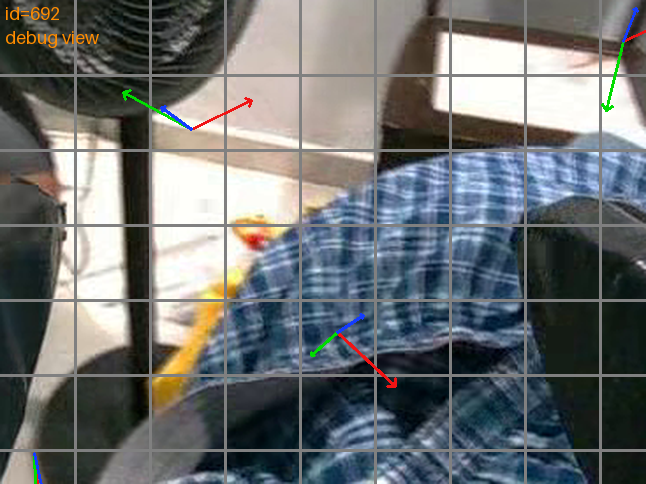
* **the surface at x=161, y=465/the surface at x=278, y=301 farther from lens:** The surface at x=278, y=301.
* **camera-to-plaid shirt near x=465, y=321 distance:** 14 inches.
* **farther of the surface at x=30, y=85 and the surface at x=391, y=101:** The surface at x=391, y=101.
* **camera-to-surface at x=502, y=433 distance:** 13 inches.
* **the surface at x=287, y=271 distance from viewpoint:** 15 inches.
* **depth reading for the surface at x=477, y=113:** 38 inches.
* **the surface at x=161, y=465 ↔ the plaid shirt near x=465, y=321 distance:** 6 inches.
